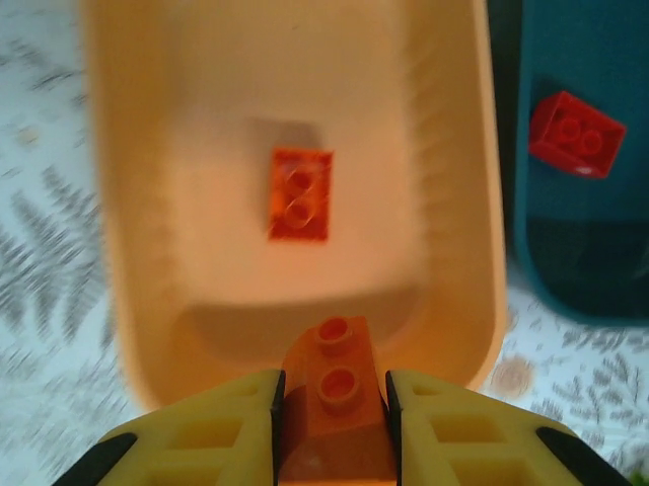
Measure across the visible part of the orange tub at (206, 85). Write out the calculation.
Real size ~ 16.2 cm
Opposite edges: (104, 204), (498, 180)
Apparent size = sqrt((498 - 104)**2 + (204 - 180)**2) = 395 px
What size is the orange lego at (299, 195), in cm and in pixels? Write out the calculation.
Real size ~ 4.5 cm
Opposite edges: (297, 238), (302, 150)
Apparent size = sqrt((302 - 297)**2 + (238 - 150)**2) = 88 px
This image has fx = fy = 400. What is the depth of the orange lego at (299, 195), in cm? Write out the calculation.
Depth = focal length * real size / apparent size = 400 * 4.5 / 88 = 20.5 cm
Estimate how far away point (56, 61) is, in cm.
20.2
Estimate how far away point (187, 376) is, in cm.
18.5
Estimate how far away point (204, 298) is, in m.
0.215
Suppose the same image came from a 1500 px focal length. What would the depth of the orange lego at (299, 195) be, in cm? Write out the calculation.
Depth = focal length * real size / apparent size = 1500 * 4.5 / 88 = 76.7 cm
